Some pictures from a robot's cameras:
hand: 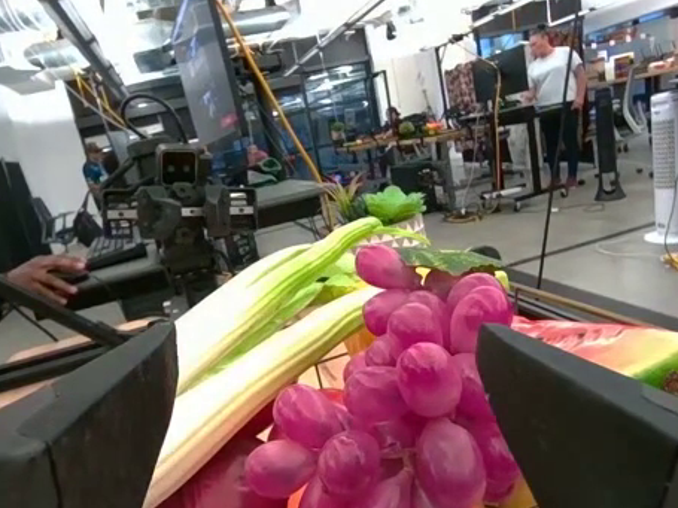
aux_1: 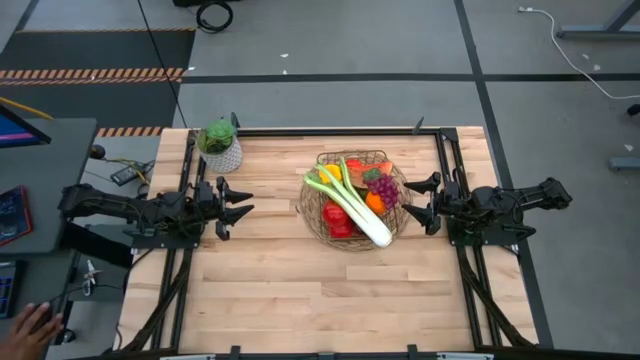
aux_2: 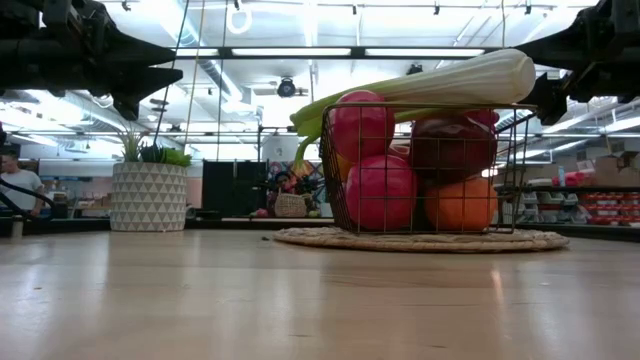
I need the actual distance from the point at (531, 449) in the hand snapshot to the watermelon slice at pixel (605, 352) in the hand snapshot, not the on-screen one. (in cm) 10 cm.
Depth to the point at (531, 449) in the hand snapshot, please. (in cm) 9 cm.
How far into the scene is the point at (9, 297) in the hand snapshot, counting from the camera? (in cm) 64 cm.
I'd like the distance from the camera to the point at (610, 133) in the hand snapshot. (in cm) 454 cm.
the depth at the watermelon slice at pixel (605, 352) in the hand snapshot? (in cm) 18 cm.
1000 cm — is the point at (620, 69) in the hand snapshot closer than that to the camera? Yes.
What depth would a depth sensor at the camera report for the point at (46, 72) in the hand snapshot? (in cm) 485 cm.
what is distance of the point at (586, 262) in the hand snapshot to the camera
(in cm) 320 cm.
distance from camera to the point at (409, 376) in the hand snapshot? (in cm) 13 cm.
